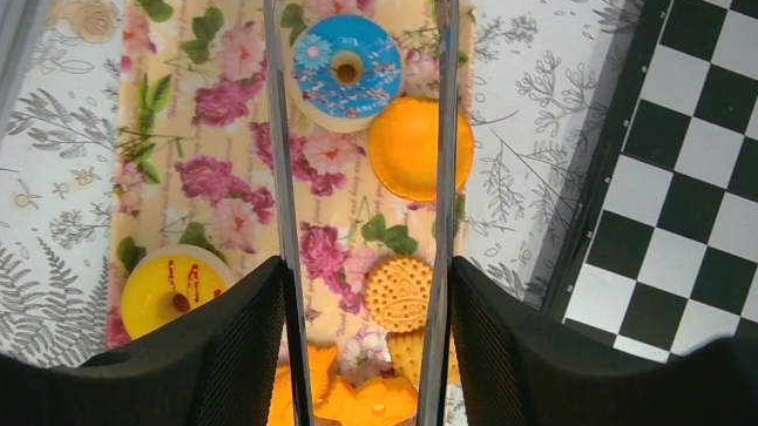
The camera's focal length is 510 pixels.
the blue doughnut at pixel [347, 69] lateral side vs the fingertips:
left
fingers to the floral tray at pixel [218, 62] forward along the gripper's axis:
18.5 cm
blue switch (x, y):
blue switch not found
